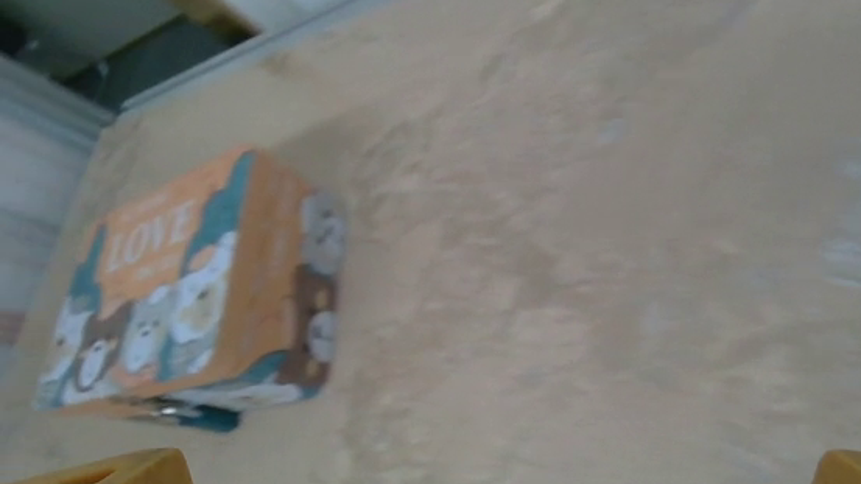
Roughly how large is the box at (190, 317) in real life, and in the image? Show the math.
Real size ≈ 13.8 cm
Endpoints: (182, 412), (204, 166)
Apparent size = √((204 − 182)² + (412 − 166)²) = 247 px
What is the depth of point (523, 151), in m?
0.312
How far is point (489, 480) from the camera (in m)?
0.255
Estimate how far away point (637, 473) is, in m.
0.223
